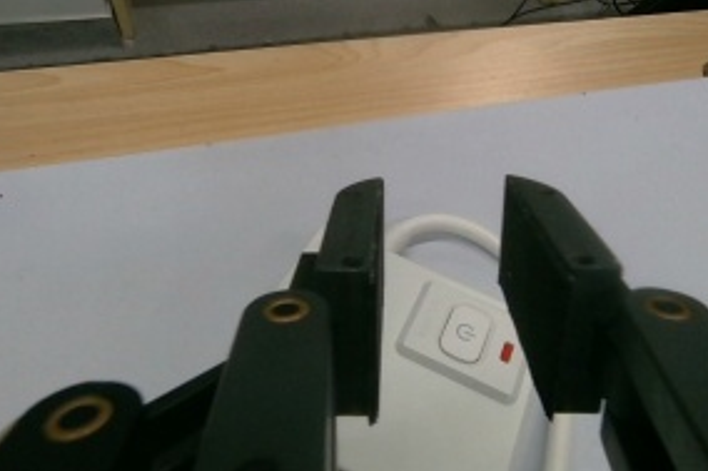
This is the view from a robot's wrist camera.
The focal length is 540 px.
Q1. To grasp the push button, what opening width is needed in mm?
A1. 13 mm

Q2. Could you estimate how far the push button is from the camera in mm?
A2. 167 mm

